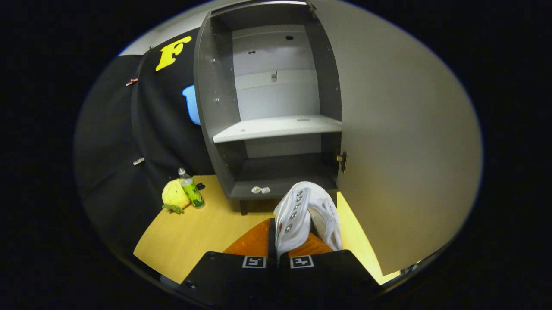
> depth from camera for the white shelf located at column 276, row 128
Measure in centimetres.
31.8
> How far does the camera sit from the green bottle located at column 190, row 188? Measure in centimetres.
44.5
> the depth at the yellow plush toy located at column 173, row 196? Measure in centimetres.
44.7
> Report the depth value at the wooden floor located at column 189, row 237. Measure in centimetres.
34.4
